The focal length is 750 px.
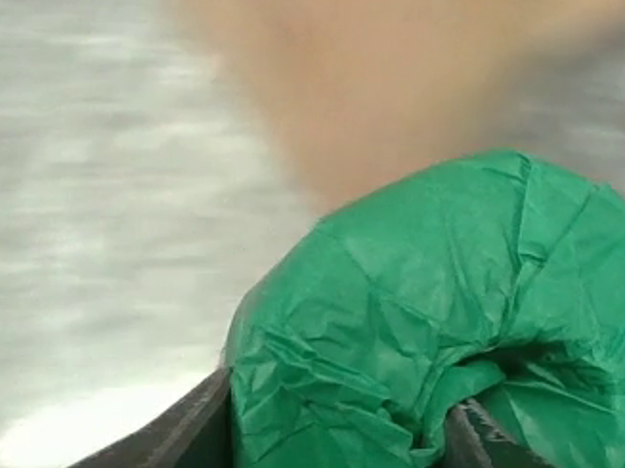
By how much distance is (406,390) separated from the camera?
0.414 feet

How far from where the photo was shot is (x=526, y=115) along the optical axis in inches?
16.64

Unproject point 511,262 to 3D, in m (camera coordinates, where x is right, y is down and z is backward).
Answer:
(0.038, 0.005, -0.140)

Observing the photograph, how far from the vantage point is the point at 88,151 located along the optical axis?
393 mm

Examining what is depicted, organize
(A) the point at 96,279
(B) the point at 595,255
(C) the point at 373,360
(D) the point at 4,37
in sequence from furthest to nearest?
(D) the point at 4,37, (A) the point at 96,279, (B) the point at 595,255, (C) the point at 373,360

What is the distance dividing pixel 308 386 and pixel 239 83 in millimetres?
255

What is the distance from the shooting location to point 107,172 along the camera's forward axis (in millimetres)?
390

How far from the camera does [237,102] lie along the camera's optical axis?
0.38 m

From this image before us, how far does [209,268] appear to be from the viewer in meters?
0.38

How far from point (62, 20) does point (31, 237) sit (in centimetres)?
12.2

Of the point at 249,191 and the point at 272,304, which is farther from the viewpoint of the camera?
the point at 249,191

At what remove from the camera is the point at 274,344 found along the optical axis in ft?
0.41

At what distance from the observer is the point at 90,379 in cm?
35.4

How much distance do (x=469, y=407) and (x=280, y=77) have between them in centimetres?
22.1

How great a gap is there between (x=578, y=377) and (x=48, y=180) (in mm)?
310

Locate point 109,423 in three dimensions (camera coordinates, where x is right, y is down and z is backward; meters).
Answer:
(-0.094, 0.088, -0.348)

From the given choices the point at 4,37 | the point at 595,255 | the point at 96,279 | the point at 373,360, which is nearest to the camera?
the point at 373,360

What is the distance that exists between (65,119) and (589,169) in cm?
28.3

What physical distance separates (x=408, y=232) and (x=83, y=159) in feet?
0.94

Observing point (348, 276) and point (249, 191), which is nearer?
point (348, 276)

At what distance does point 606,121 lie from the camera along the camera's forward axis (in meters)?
0.43

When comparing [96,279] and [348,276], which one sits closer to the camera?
[348,276]

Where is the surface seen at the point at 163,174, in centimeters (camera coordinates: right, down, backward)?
(-7.5, -2.9, -39.2)
